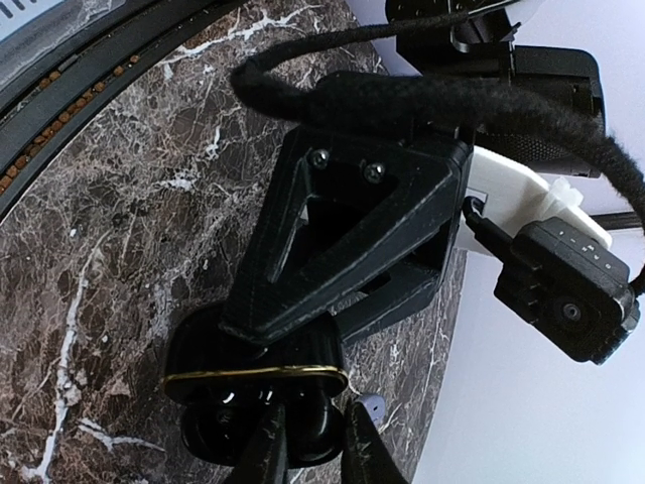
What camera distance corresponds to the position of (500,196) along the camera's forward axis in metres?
0.122

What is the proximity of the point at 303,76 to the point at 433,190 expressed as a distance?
323 millimetres

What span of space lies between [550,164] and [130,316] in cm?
26.9

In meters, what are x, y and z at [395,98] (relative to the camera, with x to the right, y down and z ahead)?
(0.029, -0.050, 0.110)

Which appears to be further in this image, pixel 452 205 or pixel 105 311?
pixel 105 311

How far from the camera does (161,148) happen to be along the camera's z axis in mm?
233

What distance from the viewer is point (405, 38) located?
0.166m

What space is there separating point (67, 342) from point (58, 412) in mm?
47

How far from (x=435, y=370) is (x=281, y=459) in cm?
62.0

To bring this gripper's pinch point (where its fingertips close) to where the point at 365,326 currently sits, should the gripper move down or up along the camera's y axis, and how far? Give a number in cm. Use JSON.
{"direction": "up", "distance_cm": 2.3}

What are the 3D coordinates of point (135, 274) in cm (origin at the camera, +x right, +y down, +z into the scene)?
(-12.0, 2.2, 21.3)

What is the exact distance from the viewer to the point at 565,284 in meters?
0.092

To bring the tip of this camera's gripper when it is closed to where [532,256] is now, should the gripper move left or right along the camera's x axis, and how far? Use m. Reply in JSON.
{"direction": "right", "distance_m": 0.074}

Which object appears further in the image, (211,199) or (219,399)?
(211,199)

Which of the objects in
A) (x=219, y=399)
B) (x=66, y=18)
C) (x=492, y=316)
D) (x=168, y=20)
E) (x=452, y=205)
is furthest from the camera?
(x=492, y=316)

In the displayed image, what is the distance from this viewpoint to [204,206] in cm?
26.0

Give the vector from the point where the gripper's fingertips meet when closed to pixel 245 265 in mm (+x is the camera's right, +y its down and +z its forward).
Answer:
(-20, -45, 5)

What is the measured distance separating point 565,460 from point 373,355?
17.28 inches

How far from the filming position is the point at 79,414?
168 millimetres

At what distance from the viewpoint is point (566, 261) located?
8.9 centimetres

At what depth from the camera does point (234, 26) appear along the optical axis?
28.8 centimetres

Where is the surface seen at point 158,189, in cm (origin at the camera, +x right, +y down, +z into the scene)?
(-11.1, -3.9, 23.0)

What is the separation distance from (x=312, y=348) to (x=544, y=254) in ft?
0.263

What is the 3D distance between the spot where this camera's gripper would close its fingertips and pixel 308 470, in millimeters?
302

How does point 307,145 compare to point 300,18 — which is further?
point 300,18

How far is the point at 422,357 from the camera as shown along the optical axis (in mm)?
556

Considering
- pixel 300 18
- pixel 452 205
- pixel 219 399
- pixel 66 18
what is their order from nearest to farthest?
pixel 219 399 < pixel 452 205 < pixel 66 18 < pixel 300 18
